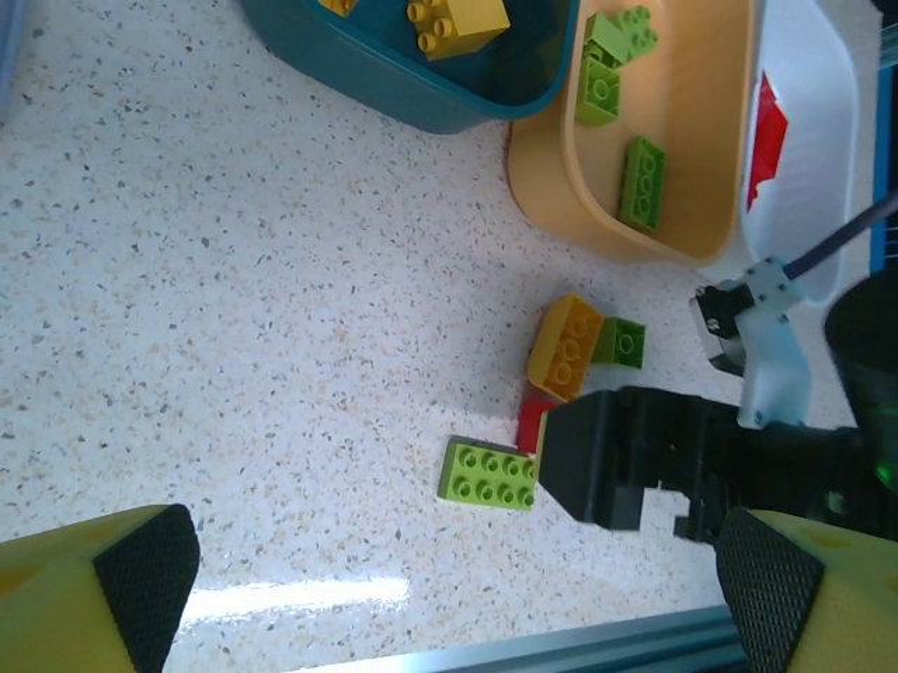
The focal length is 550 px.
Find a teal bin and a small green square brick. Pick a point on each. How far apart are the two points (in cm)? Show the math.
Teal bin: pixel (362, 55), depth ≈ 22.1 cm
Small green square brick: pixel (622, 337), depth ≈ 36.4 cm
Difference across the image ≈ 19.0 cm
Depth difference = 36.4 - 22.1 = 14.3 cm
Total distance = √(difference across the image² + depth difference²) = √(19.0² + 14.3²) = 23.8 cm
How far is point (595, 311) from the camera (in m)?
0.346
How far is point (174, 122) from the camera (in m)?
0.235
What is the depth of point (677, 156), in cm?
40.9
